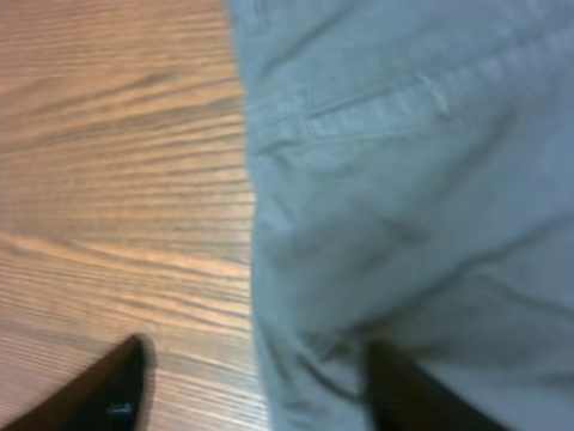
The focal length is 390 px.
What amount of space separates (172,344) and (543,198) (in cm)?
23.8

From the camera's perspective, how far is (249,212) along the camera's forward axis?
0.800ft

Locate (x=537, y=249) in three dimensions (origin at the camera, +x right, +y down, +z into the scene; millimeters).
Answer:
(128, 18, 210)

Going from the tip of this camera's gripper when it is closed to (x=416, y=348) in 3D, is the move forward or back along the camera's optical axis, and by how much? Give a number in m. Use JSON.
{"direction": "forward", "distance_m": 0.132}

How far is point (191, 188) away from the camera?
0.826 feet

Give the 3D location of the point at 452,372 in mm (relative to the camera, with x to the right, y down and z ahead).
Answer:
(91, 88, 223)

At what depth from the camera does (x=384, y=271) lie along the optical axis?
0.748ft

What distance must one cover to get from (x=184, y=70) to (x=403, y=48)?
0.134 meters

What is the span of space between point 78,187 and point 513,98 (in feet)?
0.917

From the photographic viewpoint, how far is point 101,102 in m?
0.263

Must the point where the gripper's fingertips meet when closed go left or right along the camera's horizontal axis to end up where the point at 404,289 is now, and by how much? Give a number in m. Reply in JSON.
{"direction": "right", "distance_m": 0.074}

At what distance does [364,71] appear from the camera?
223mm

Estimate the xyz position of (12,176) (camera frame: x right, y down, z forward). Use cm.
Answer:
(-21.6, -3.1, 28.6)

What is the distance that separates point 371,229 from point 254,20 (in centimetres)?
14.4

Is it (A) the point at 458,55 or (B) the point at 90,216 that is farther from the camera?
(B) the point at 90,216

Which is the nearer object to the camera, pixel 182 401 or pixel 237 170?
pixel 237 170

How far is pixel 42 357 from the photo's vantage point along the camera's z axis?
29.1cm

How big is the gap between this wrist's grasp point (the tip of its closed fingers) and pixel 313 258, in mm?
144

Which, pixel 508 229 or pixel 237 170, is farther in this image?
pixel 237 170

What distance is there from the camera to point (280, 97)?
9.23 inches

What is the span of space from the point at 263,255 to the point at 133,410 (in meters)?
0.165

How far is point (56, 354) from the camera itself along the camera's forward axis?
0.287 metres

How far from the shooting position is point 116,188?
0.869 feet

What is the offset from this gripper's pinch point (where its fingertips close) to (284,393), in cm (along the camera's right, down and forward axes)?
(0.6, 7.8, 15.2)

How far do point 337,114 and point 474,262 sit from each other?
4.36 inches
